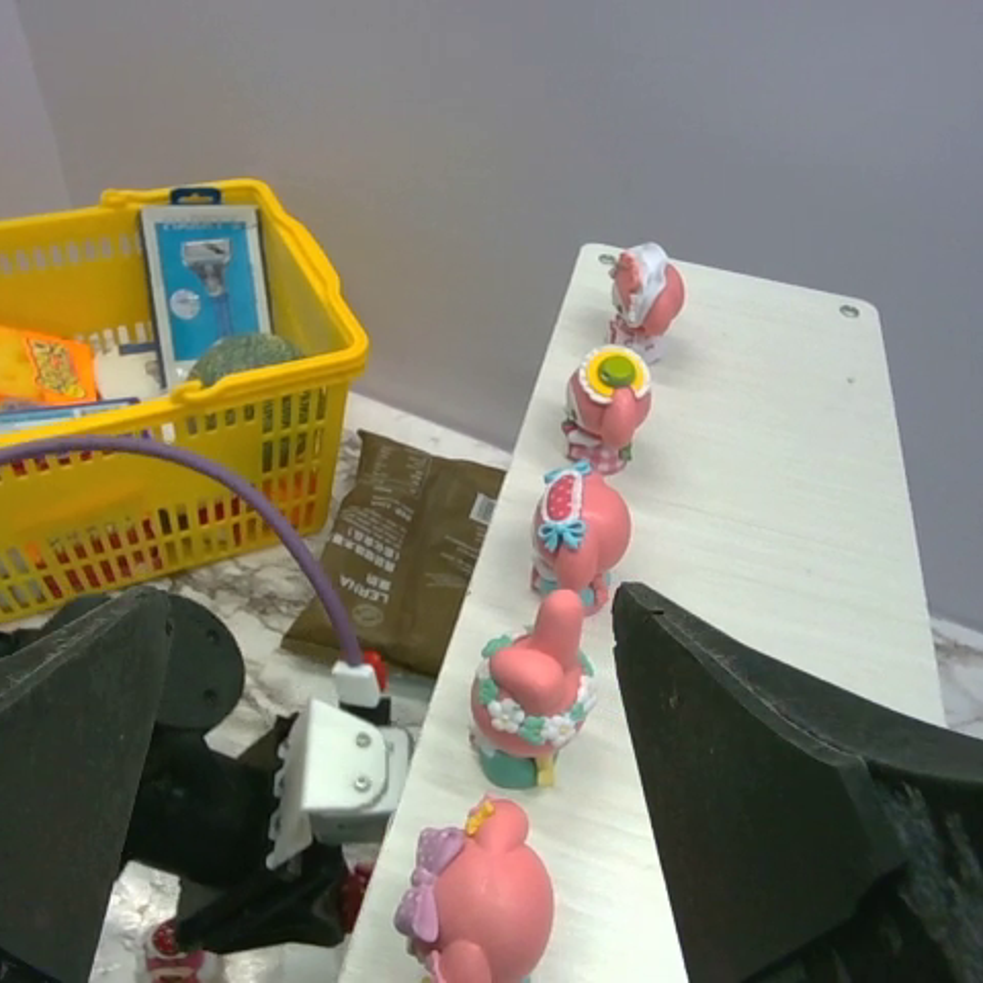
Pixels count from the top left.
With respect to the fingers, the pink bear toy at (476, 916) is located on the right.
